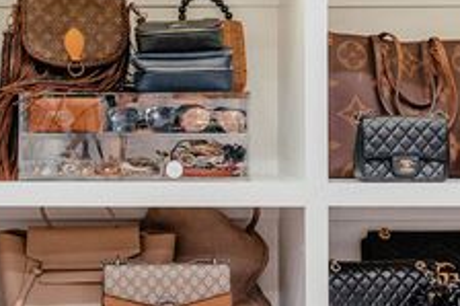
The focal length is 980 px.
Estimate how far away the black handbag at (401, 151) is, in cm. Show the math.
Opposite edges: (354, 147), (449, 147)
Actual size ≈ 20.1 cm
Size in pixels = 449 - 354 = 95 px
Distance from the camera = focal length × actual size / size in pixels = 980 × 20.1 / 95 = 207.3 cm
